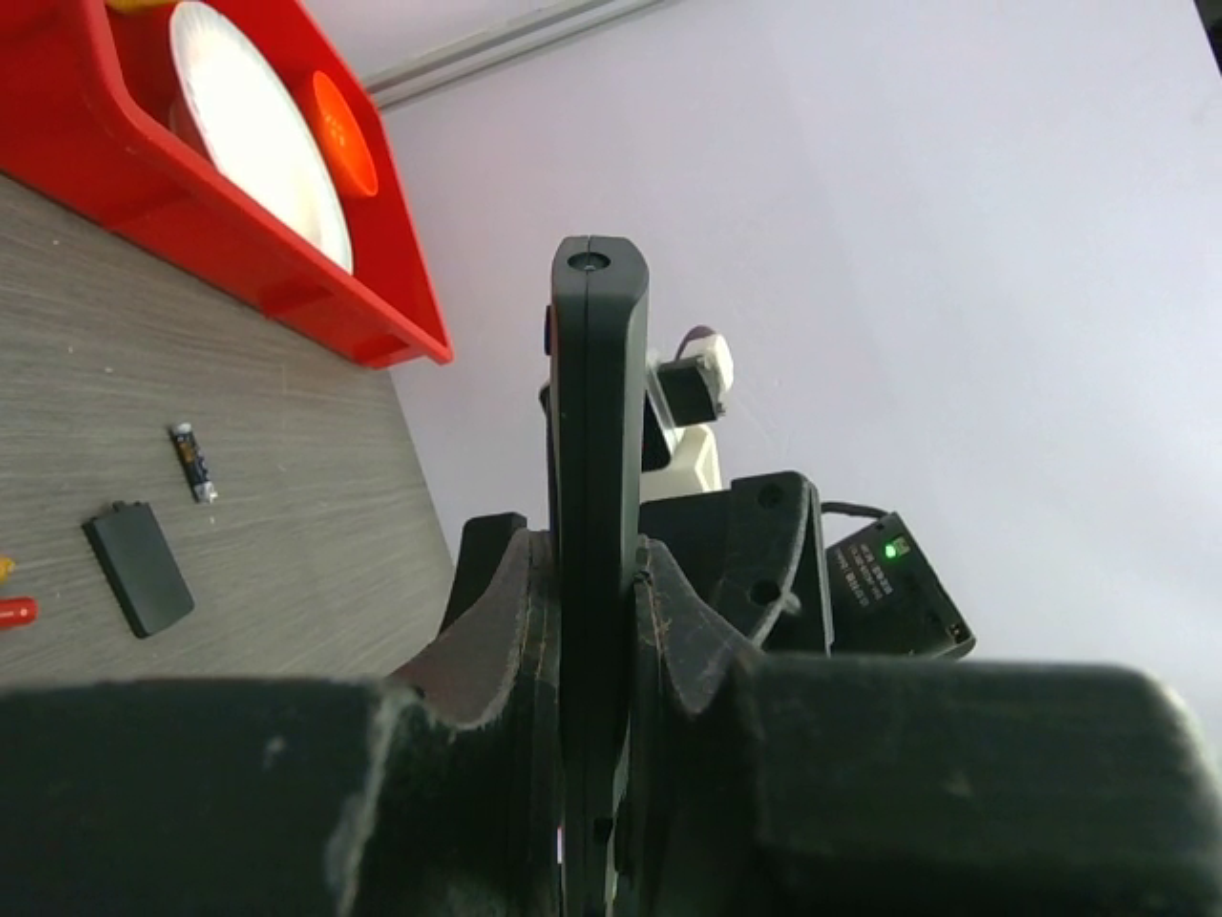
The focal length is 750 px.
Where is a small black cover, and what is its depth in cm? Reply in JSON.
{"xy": [125, 535], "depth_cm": 32.7}
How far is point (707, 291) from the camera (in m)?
0.80
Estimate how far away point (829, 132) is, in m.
0.79
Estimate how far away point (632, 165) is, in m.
0.80
